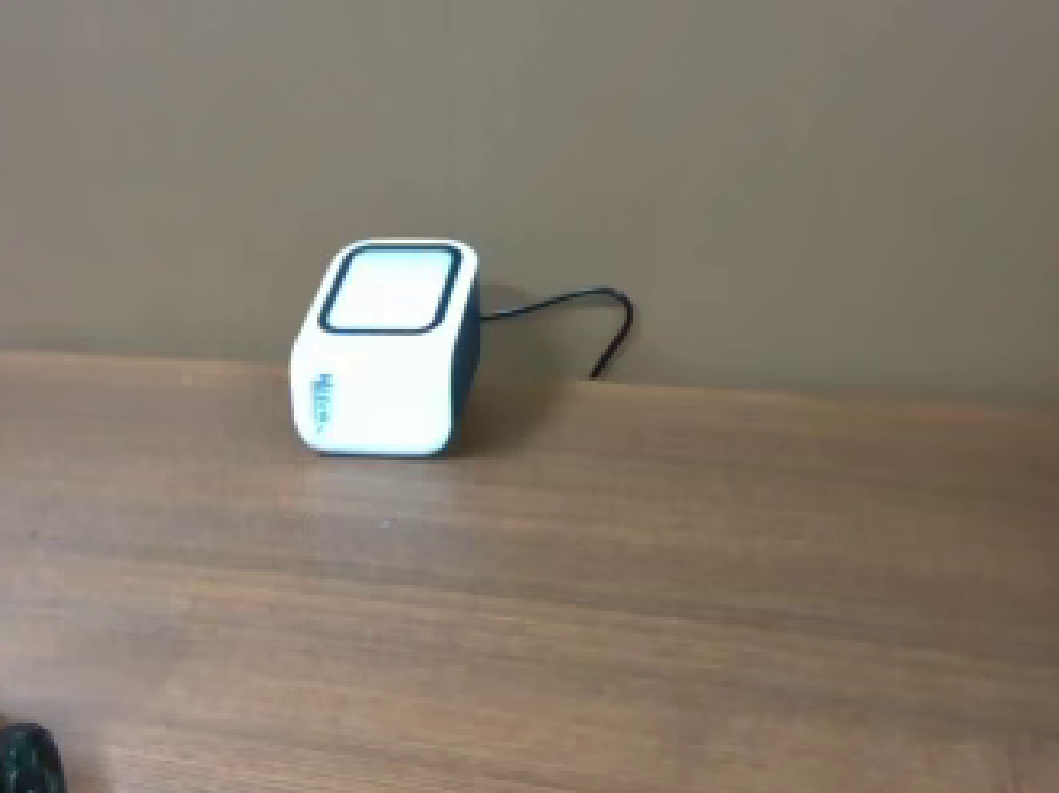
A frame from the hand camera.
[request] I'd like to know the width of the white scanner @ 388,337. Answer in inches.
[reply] approximately 3.9 inches
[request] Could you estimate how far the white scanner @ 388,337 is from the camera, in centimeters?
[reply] approximately 55.7 centimeters
